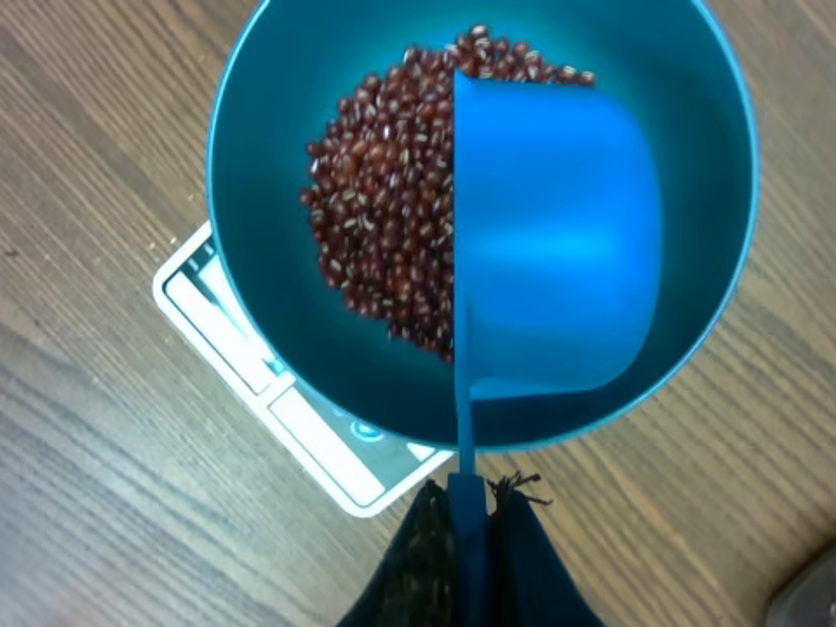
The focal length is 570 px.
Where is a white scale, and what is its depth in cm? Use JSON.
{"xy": [366, 467], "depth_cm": 26.5}
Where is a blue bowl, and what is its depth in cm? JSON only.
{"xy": [650, 44], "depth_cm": 18.8}
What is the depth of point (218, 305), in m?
0.259
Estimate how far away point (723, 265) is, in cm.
17.6
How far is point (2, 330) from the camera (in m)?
0.274
